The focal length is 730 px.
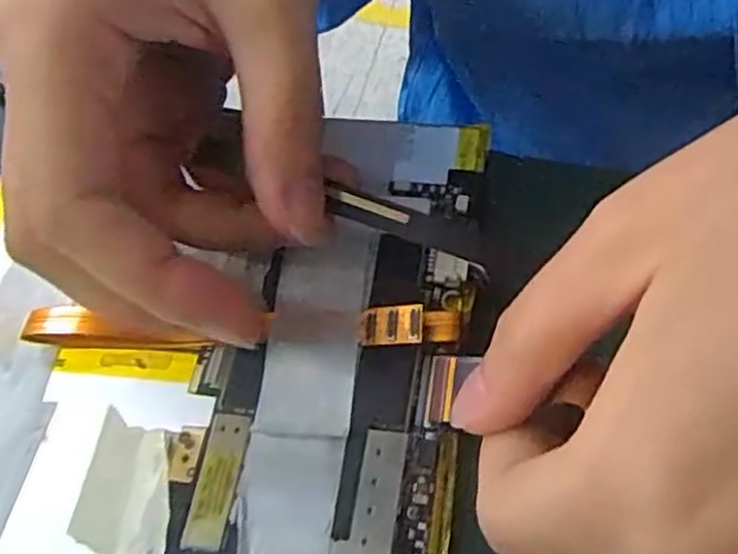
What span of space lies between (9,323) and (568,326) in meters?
0.132

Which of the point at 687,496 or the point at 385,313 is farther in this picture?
the point at 385,313

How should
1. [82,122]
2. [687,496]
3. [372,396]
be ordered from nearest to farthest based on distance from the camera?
[687,496], [82,122], [372,396]

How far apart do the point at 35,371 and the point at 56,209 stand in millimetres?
56

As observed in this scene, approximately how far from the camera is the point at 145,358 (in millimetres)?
175

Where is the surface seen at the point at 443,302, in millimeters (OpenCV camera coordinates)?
(18, 5, 167)

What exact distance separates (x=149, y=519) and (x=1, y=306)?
0.065 m

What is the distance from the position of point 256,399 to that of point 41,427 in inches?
1.87

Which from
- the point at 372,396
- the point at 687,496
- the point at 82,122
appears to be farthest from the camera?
the point at 372,396

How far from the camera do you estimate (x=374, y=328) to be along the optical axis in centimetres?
16.3

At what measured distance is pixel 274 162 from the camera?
0.149m

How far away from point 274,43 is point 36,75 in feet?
0.142

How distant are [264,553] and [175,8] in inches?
4.29

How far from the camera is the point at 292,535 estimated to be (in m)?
0.151

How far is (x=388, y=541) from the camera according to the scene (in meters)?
0.148

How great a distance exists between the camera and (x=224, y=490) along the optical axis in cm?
15.8

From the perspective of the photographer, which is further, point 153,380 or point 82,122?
point 153,380

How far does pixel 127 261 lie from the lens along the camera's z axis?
0.455 feet

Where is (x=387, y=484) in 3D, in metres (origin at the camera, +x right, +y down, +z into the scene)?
(0.005, 0.041, 0.152)

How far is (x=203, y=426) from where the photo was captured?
165mm

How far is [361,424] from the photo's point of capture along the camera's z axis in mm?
157

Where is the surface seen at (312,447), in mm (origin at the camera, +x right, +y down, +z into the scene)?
(-11, 34, 157)
